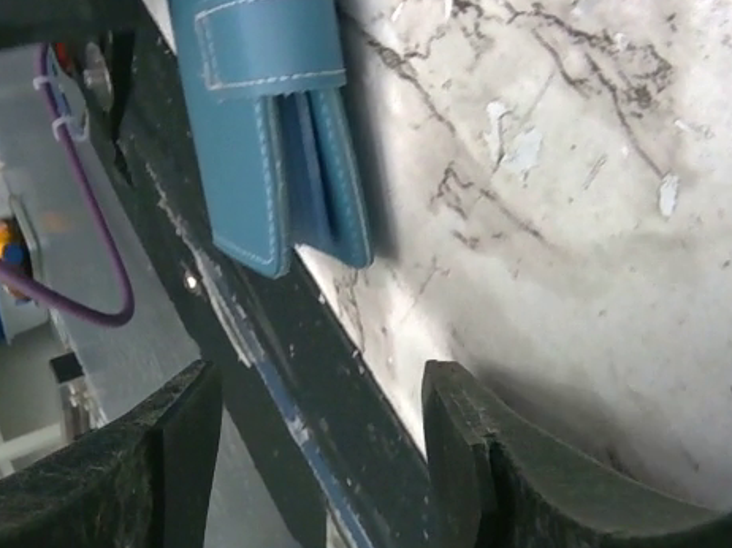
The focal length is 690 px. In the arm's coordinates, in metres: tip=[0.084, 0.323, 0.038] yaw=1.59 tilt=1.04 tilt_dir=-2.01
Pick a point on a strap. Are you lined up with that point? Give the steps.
Strap: at (268, 34)
Spot straight below the gripper: (427, 334)
Offset right in the image ≈ -0.025 m
Offset up in the image ≈ 0.066 m
Image right, in the arm's axes = (cos(yaw), sin(yaw)) = (cos(1.59), sin(1.59)) = (-0.019, 1.000)
Image up, in the arm's axes = (-sin(yaw), cos(yaw)) = (-1.000, -0.019)
Move = offset right · image right + offset up · image up = -0.025 · (-0.019, 1.000) + 0.066 · (-1.000, -0.019) = (-0.066, -0.026) m
Goal = tip + move = (0.084, 0.323) + (-0.066, -0.026) = (0.018, 0.297) m
Distance to move = √((-0.066)² + (-0.026)²) = 0.071 m
Lined up (within 0.02 m)? 0.071 ≥ 0.02, so no
